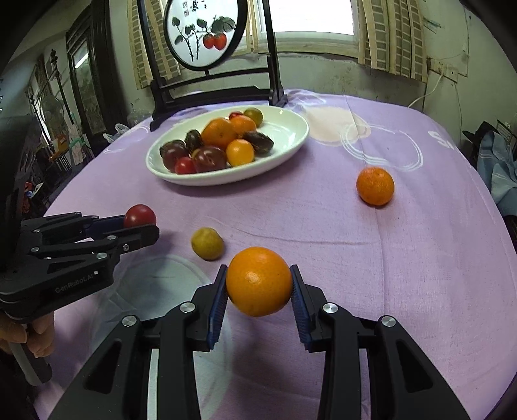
For the orange at 259,282, the stationary target, which direction must the purple cloth at 395,271 be moved horizontally in the image? Left.
hey, in this photo is the purple cloth at 395,271 on the left or right side of the plate at 288,129? Right.
Where the plate at 288,129 currently is, that's where the small red tomato at 141,215 should go; what's the move in the camera's left/right, up/down and forward/back directions? Right 15 cm, up 15 cm, forward 16 cm.
Is the orange at 259,282 narrow enough to fit between fingers with a 7.4 cm opening? True or false? True.
If the orange at 259,282 is your reference, is the plate at 288,129 up or down in this image? Up.
Toward the small red tomato at 141,215: does the orange at 259,282 go closer to the camera or farther from the camera? Farther.
